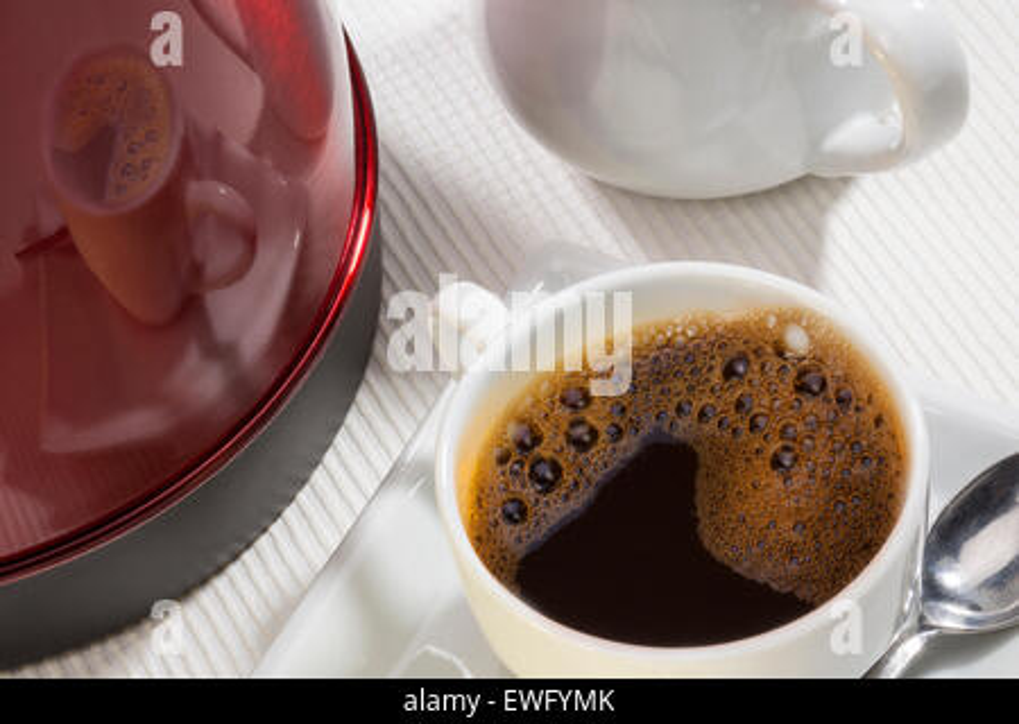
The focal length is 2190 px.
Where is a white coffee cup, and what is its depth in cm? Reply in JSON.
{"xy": [748, 657], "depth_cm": 34.7}
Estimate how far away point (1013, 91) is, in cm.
47.5
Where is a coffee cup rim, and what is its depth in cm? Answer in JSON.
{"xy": [721, 277], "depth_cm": 38.5}
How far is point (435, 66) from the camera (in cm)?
49.9
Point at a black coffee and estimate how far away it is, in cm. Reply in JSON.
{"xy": [694, 483], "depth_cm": 38.9}
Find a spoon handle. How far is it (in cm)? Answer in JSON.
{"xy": [902, 652], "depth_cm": 39.1}
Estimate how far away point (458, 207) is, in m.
0.48
